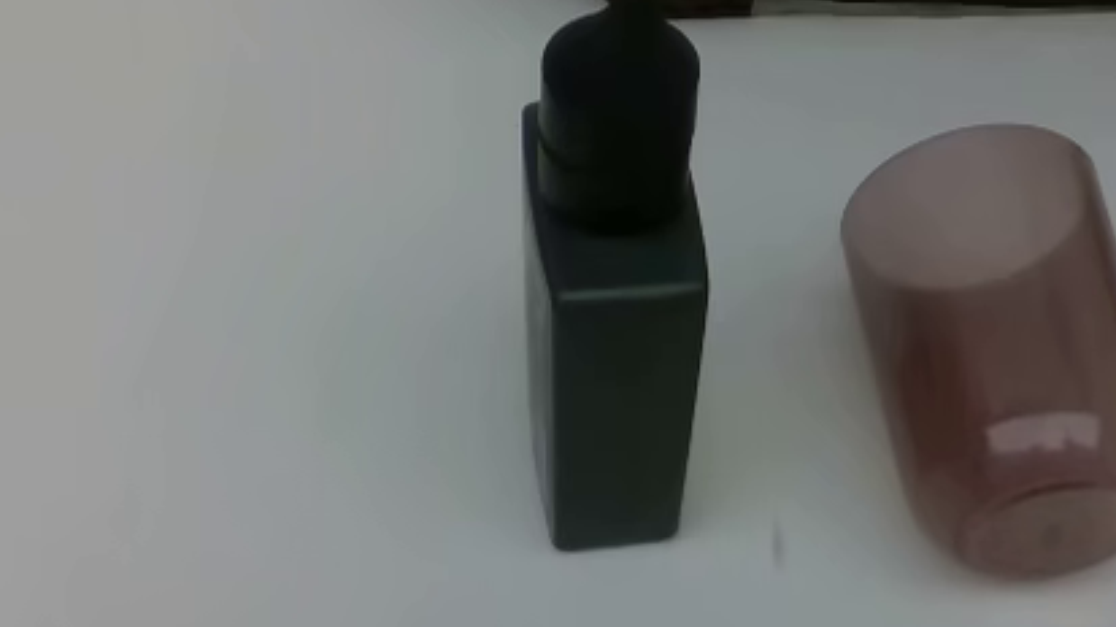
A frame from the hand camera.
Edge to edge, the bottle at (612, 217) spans 4 cm.
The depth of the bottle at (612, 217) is 32 cm.
